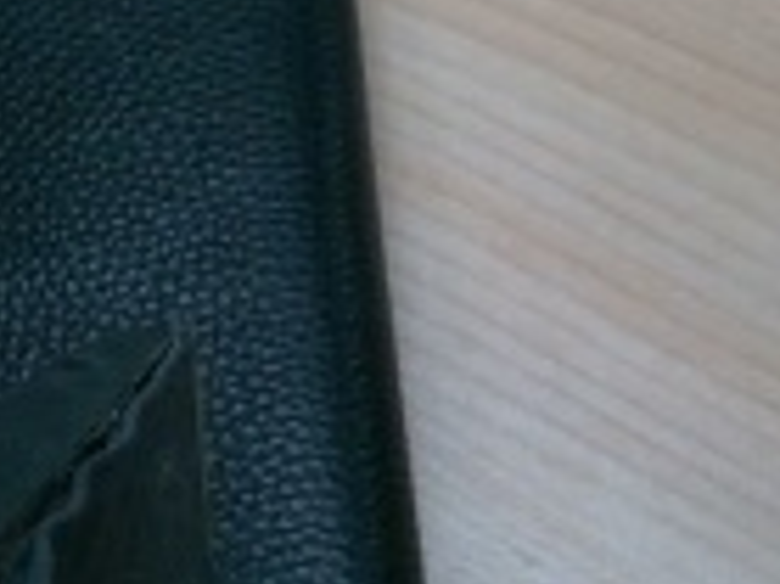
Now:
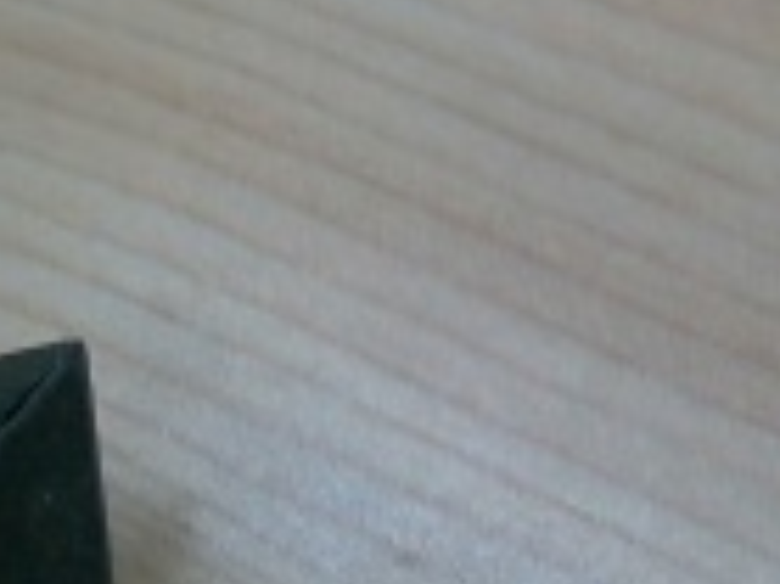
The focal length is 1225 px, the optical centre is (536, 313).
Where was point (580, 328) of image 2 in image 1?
[651, 334]
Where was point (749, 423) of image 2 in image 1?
[746, 397]
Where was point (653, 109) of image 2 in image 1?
[700, 202]
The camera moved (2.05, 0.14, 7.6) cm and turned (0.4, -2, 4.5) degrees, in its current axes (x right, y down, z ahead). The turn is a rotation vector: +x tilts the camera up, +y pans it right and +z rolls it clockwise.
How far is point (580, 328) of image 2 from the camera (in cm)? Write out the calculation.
Match in image 1: (651, 334)
Lens distortion: small
With the camera's turn undone = (651, 334) rotated by (-0.4, 2, -4.5) degrees = (696, 332)
Disparity in x = 696 - 580 = 116 px
Pixels from centre = 696 - 536 = 160 px
Depth = (focal length · move right - pixels from centre · move ahead) / disparity = (1225 · 2.05 - 160 · 7.6) / 116 = (2511.25 - 1216) / 116 = 1295.25 / 116 = 11.2 cm
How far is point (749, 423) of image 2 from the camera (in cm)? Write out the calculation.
Match in image 1: (746, 397)
Lens distortion: small
With the camera's turn undone = (746, 397) rotated by (-0.4, 2, -4.5) degrees = (797, 388)
Disparity in x = 797 - 749 = 48 px
Pixels from centre = 797 - 536 = 261 px
Depth = (focal length · move right - pixels from centre · move ahead) / disparity = (1225 · 2.05 - 261 · 7.6) / 48 = (2511.25 - 1983.6) / 48 = 527.65 / 48 = 11.0 cm
